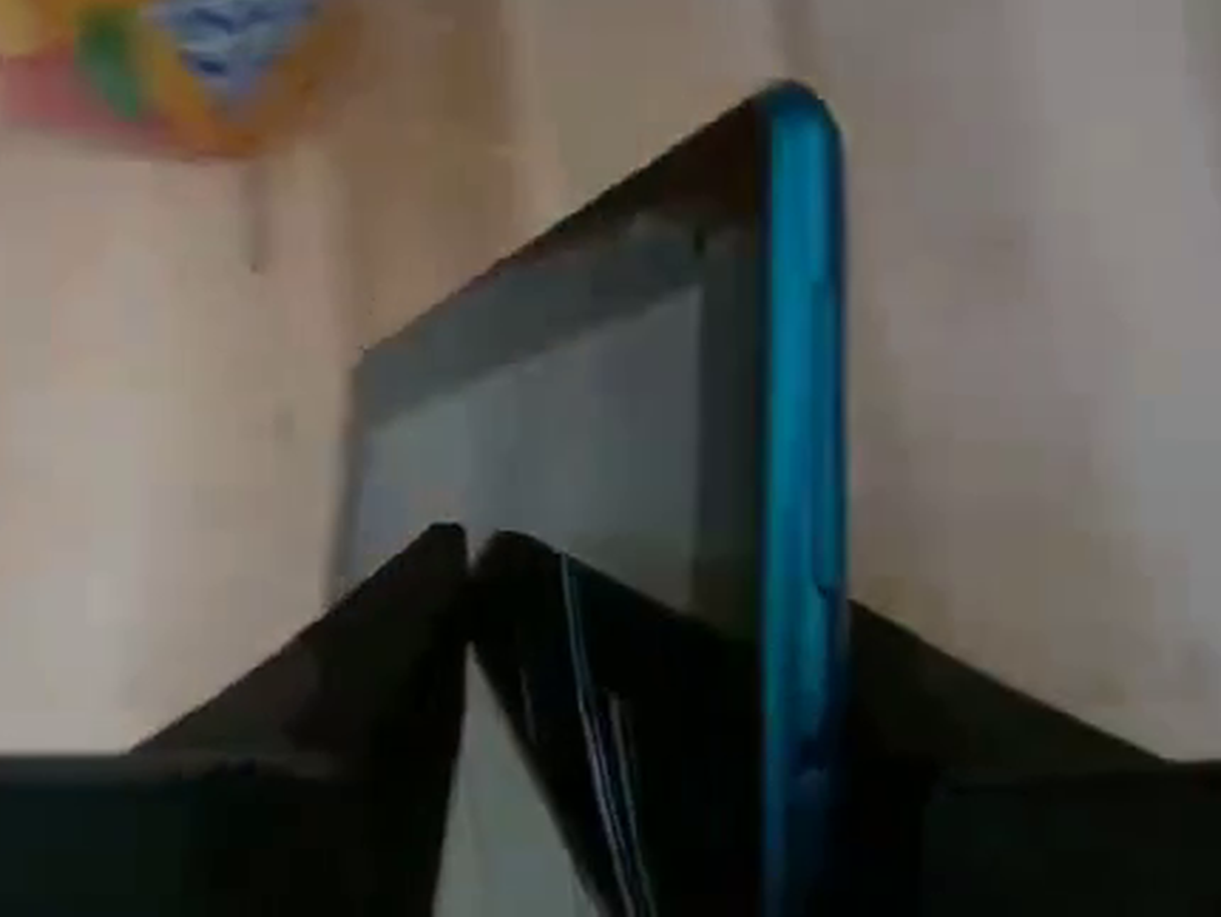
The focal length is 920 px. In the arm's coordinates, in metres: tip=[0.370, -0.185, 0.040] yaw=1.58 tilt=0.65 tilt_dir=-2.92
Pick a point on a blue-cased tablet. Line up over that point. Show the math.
Blue-cased tablet: pixel (714, 435)
Spot straight below the gripper: (592, 576)
Offset right in the picture ≈ 0.012 m
Offset up in the picture ≈ 0.006 m
Picture right, in the arm's axes = (cos(yaw), sin(yaw)) = (cos(1.58), sin(1.58)) = (-0.009, 1.000)
Picture up, in the arm's axes = (-sin(yaw), cos(yaw)) = (-1.000, -0.009)
Move = offset right · picture right + offset up · picture up = 0.012 · (-0.009, 1.000) + 0.006 · (-1.000, -0.009) = (-0.006, 0.012) m
New position = tip + move = (0.370, -0.185) + (-0.006, 0.012) = (0.364, -0.173) m
Length of the move = √((-0.006)² + 0.012²) = 0.013 m
Already lined up (within 0.02 m)? 0.013 < 0.02, so yes
